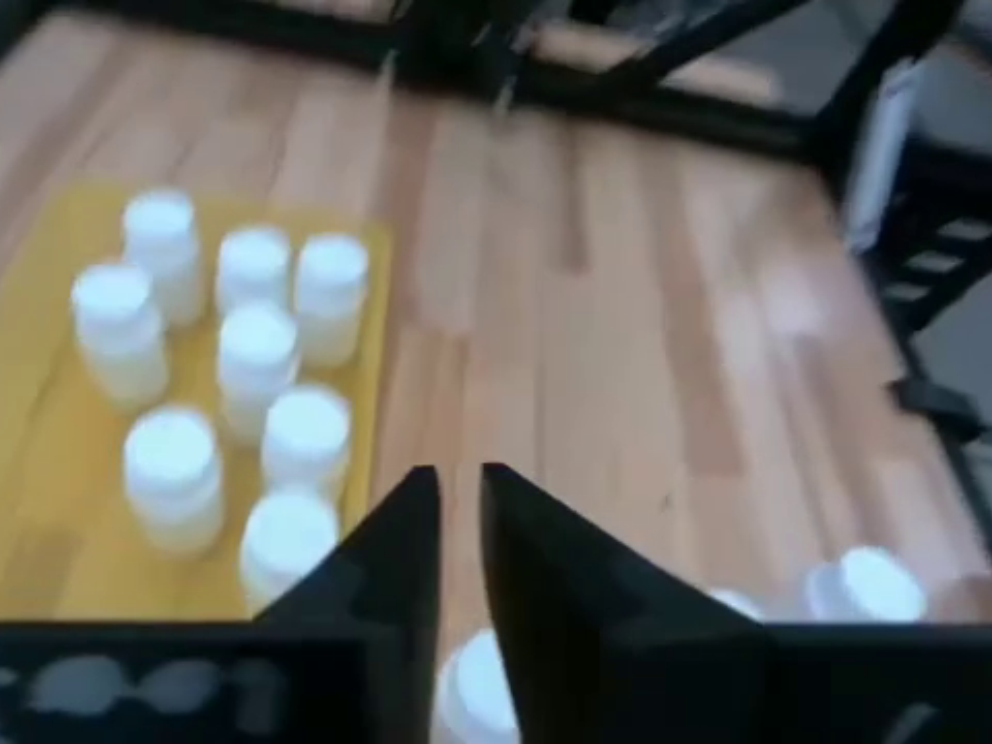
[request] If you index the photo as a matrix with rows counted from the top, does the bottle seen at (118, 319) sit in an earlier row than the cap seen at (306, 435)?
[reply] yes
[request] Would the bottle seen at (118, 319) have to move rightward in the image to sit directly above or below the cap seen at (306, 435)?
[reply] yes
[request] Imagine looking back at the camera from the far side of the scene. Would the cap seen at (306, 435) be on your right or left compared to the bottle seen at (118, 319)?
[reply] left
